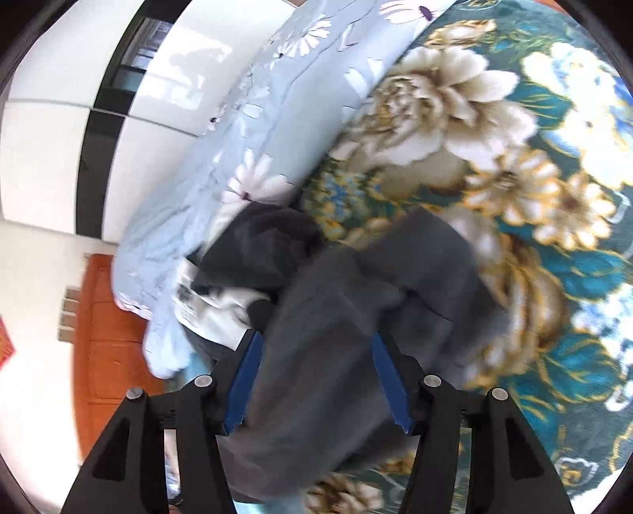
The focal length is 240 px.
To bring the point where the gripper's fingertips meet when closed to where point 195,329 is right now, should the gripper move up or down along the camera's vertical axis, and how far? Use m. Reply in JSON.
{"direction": "down", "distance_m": 0.064}

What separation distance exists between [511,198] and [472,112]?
0.11 meters

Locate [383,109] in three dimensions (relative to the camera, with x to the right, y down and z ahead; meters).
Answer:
(0.094, -0.222, 0.271)

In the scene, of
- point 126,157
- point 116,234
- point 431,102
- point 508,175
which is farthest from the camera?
point 116,234

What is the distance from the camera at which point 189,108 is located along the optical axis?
1.11 meters

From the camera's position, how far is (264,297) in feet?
1.03

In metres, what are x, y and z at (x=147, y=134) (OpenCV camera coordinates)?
(-1.077, -0.880, 1.098)

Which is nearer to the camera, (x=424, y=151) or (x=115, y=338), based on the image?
(x=424, y=151)

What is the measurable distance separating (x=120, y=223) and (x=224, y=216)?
5.979ft

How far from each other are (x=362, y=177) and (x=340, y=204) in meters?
0.05

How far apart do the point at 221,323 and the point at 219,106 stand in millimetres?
1137

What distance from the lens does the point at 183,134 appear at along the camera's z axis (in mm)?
1228

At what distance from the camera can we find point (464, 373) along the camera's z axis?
0.17 m

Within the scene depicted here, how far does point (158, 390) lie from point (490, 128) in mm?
1604

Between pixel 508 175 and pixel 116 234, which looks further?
pixel 116 234

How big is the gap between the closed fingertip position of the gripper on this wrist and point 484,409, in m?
0.09

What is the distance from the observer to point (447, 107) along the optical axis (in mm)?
201

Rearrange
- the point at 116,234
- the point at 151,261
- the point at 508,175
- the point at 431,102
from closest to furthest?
the point at 508,175 < the point at 431,102 < the point at 151,261 < the point at 116,234

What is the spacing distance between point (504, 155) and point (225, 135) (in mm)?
798

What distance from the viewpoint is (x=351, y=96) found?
10.74 inches

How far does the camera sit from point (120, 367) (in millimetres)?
972

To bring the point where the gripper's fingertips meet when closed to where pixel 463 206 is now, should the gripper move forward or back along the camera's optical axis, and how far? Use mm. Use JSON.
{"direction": "forward", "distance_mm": 61}

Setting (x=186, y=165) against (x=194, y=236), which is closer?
(x=194, y=236)

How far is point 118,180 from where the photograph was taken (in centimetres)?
120.9

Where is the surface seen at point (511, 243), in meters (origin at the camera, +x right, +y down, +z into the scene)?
(0.164, -0.023, 0.153)

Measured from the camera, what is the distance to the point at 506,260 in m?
0.16

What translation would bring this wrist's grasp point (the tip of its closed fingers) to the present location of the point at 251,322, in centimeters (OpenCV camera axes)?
(-8.3, 2.8, 16.9)
